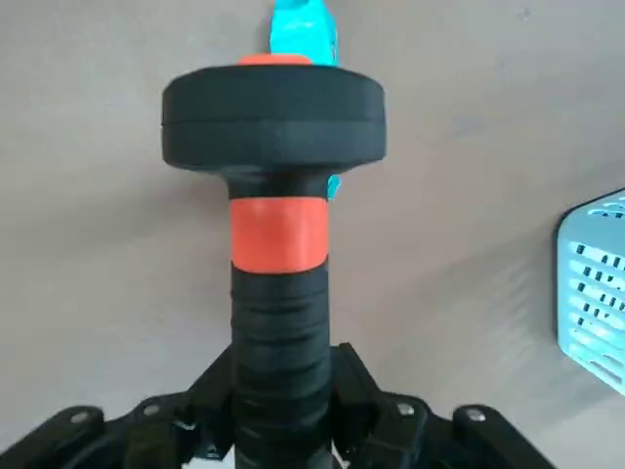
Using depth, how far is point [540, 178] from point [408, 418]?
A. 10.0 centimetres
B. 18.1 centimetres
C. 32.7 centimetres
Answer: C.
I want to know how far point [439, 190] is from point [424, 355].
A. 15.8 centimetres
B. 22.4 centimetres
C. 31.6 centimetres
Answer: A.
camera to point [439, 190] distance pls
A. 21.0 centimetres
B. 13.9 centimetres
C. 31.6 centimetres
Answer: C.
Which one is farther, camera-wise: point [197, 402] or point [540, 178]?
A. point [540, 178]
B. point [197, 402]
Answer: A.
